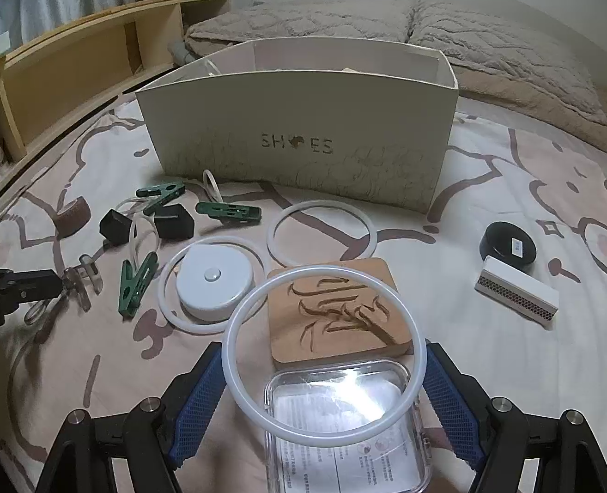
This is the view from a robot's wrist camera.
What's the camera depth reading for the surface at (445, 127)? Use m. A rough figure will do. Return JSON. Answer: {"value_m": 0.17}
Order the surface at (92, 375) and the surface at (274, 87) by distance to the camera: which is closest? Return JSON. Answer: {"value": "surface at (92, 375)"}
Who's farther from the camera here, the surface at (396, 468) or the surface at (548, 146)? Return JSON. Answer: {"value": "surface at (548, 146)"}
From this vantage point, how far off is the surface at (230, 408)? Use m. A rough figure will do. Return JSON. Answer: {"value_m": 0.12}
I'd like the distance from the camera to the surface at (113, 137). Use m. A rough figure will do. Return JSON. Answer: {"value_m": 0.38}
